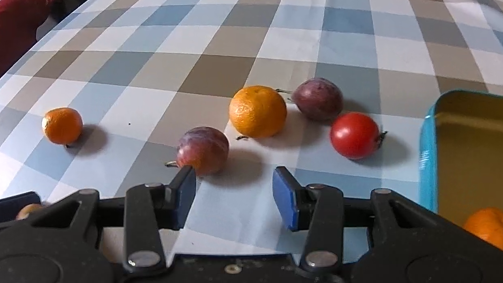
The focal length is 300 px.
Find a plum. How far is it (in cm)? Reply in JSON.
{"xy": [203, 150], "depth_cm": 20.1}
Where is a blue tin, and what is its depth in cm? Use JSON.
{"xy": [430, 152], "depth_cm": 16.5}
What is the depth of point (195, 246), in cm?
18.0
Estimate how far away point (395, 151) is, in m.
0.21
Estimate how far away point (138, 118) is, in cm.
27.7
